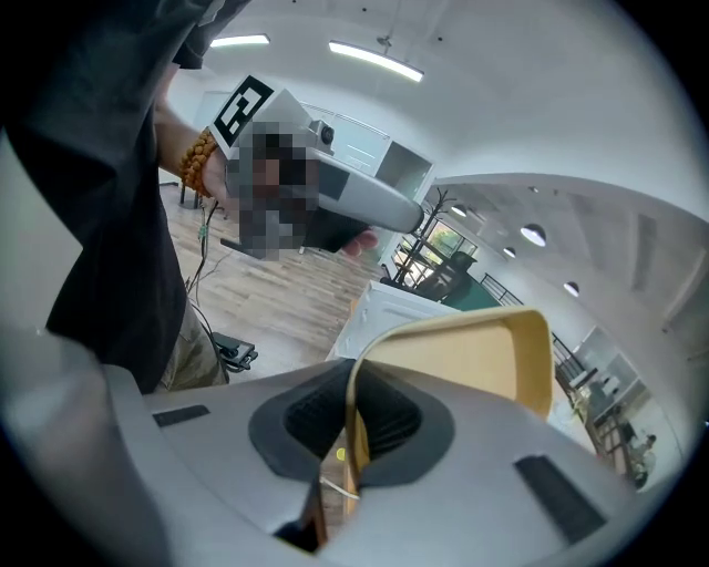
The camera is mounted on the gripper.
* **estimated 3D distance, point (x=253, y=203) to point (x=288, y=353):** 125.3 centimeters
* **point (x=223, y=326) range from camera:** 102.8 centimeters
* **point (x=459, y=258) depth:** 147.4 centimeters
* **point (x=284, y=367) observed depth:** 102.5 centimeters
